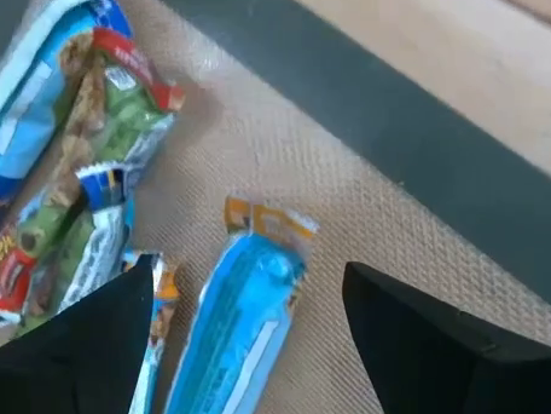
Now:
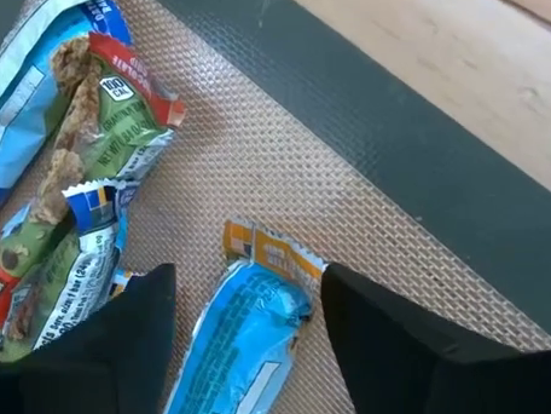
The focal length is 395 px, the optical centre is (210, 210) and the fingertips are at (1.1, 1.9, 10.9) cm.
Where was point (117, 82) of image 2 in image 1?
[121, 73]
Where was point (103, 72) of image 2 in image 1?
[107, 63]
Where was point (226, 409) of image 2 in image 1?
[232, 366]
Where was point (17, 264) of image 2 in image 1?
[35, 245]
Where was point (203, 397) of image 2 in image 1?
[211, 355]
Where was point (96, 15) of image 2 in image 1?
[98, 11]
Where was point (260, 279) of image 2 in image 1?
[259, 247]
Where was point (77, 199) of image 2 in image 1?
[89, 180]
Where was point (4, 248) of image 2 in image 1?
[21, 232]
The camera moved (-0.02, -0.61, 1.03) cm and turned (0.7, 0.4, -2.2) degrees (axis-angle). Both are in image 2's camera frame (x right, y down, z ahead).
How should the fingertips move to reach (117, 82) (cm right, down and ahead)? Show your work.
Match in image 1: (121, 73)
Lens distortion: small
Without the rotation = (121, 73) rotated by (-0.7, -0.4, 2.2) degrees = (124, 75)
Parallax in x = 124 - 117 = 7 px, too small to triangulate
Estimated depth ≈ 12.5 cm
Right of the camera = (x - centre x) · depth / focal length = (117 - 210) · 12.5 / 395 = -2.9 cm
Down from the camera = (y - centre y) · depth / focal length = (82 - 210) · 12.5 / 395 = -4.1 cm
Offset = (right, down, depth) - fingertips = (-2.9, -4.1, 12.5) - (1.1, 1.9, 10.9) = (-4.0, -6.0, 1.6) cm
Would closing now pinch that exact spot? no
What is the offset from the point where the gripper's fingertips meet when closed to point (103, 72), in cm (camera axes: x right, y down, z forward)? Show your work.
Match in image 1: (107, 63)
Lens distortion: small
Without the rotation = (107, 63) rotated by (-0.7, -0.4, 2.2) degrees = (110, 64)
Parallax in y = 64 - 72 = -8 px, too small to triangulate
Estimated depth ≈ 12.8 cm
Right of the camera = (x - centre x) · depth / focal length = (103 - 210) · 12.8 / 395 = -3.5 cm
Down from the camera = (y - centre y) · depth / focal length = (72 - 210) · 12.8 / 395 = -4.5 cm
Offset = (right, down, depth) - fingertips = (-3.5, -4.5, 12.8) - (1.1, 1.9, 10.9) = (-4.6, -6.4, 1.9) cm
Would closing now pinch that exact spot? no
